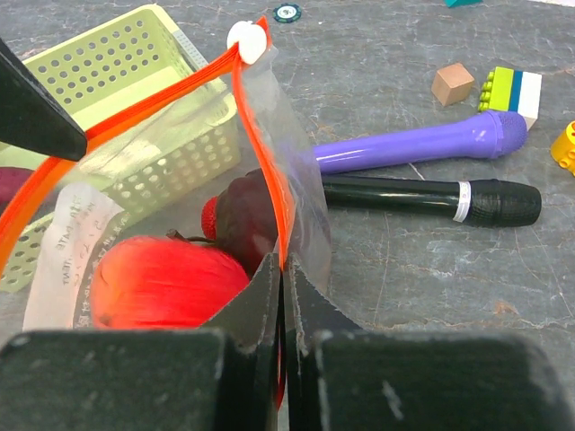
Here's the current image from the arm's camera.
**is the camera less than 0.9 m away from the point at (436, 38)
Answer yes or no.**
yes

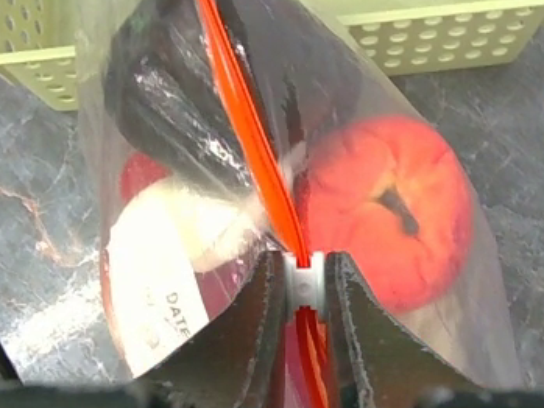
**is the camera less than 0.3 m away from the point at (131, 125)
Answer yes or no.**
yes

